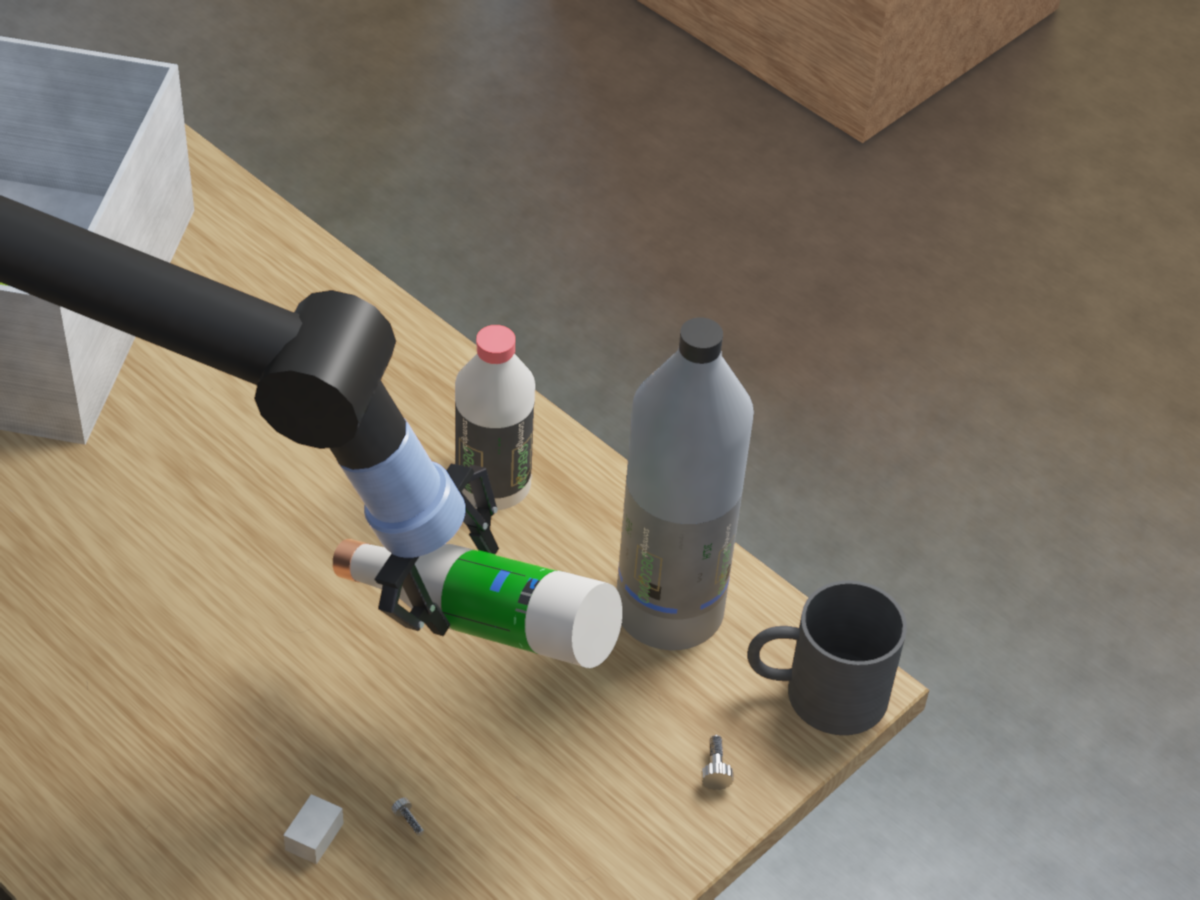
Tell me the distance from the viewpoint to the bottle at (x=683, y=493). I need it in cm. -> 164 cm
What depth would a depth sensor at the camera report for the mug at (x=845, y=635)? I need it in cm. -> 176 cm
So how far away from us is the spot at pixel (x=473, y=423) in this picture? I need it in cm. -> 179 cm
